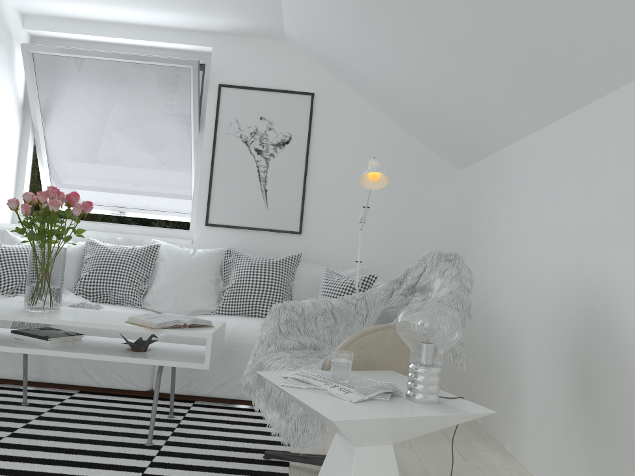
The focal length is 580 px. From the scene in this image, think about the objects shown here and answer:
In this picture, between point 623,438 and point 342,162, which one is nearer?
point 623,438

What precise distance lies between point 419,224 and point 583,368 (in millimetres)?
2203

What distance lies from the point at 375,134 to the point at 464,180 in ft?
2.43

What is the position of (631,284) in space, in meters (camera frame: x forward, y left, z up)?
(1.97, -1.07, -0.16)

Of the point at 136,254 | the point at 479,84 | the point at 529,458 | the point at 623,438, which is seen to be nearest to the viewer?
the point at 623,438

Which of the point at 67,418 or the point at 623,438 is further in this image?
the point at 67,418

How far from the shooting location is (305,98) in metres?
4.34

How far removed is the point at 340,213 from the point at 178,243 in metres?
1.23

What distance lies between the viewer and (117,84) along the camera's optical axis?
4.32 meters

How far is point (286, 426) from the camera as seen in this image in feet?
6.82

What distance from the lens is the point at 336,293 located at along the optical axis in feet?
11.4

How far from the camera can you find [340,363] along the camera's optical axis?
168 centimetres

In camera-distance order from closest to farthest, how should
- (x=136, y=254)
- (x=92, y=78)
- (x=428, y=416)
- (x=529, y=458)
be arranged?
(x=428, y=416) < (x=529, y=458) < (x=136, y=254) < (x=92, y=78)

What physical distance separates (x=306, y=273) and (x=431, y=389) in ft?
7.56

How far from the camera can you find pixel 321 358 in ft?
7.55

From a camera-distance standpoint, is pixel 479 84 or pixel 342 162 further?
pixel 342 162

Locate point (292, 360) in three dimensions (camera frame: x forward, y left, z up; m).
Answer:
(2.25, 0.10, -0.48)

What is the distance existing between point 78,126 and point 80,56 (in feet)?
1.78

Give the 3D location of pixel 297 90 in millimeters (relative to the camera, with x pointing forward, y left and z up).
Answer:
(4345, 152, 1112)

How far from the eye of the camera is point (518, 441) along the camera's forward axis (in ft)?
9.17

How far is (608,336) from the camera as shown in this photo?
2090 millimetres

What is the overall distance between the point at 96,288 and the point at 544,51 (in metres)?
2.94

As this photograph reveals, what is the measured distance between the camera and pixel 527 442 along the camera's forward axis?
106 inches
